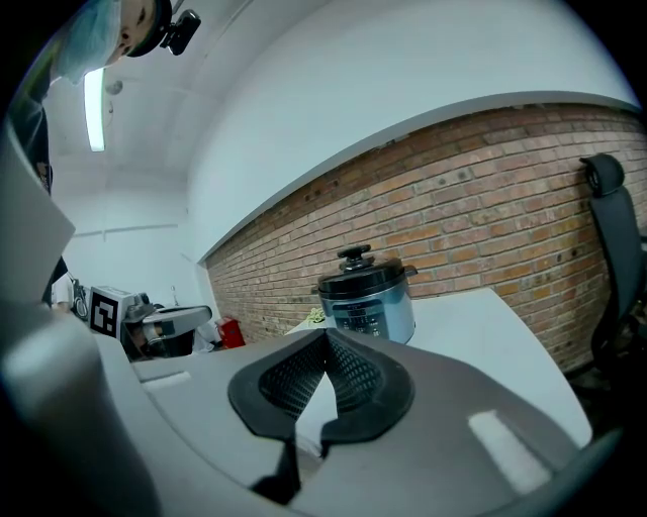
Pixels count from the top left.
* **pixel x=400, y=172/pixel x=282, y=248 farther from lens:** Pixel x=282, y=248
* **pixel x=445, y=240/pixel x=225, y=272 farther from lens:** Pixel x=225, y=272
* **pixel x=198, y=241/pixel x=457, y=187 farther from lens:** Pixel x=198, y=241
